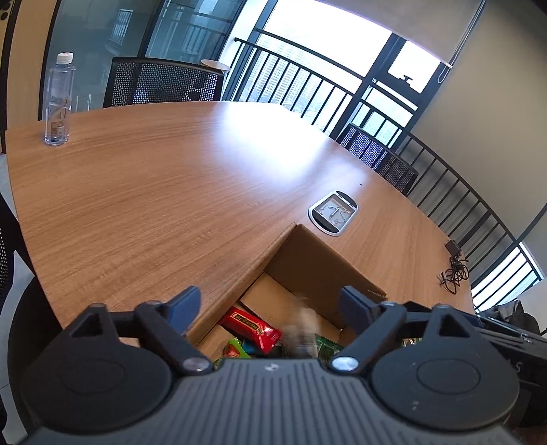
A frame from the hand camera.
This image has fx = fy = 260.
[request] Which of pixel (418,112) and pixel (265,82) is the camera farther from?
[reply] Pixel (265,82).
[request] Along the viewing direction, how far away is pixel (413,125)?
[reply] 159 centimetres.
[request] Say how much deeper pixel (458,290) sits than pixel (179,341).
[reply] 58 centimetres.
[request] How far back from the lens is pixel (182,246)?
[reply] 34 centimetres.
[request] Please compute the straight-line distance between pixel (182,246) and pixel (413,125).
[reply] 191 centimetres.
